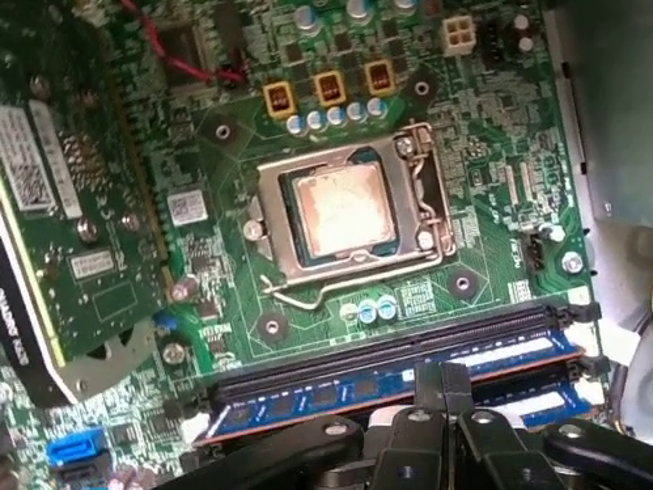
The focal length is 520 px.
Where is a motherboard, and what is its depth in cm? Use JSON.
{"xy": [274, 147], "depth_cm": 19.1}
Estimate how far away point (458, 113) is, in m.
0.19
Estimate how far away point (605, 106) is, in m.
0.18
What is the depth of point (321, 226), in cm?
19.1
